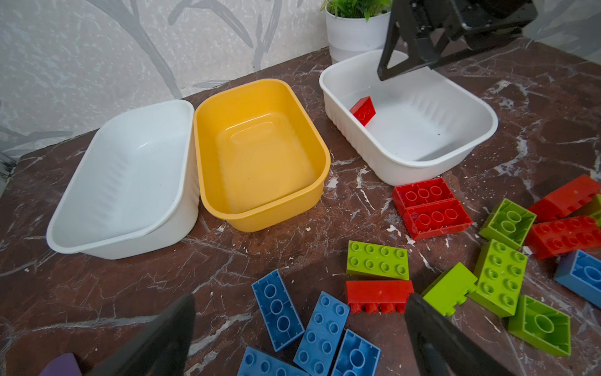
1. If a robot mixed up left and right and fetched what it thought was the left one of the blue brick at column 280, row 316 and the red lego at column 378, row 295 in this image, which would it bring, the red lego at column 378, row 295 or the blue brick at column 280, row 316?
The red lego
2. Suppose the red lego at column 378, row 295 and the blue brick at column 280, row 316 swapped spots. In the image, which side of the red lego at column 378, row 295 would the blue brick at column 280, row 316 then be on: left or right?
Right
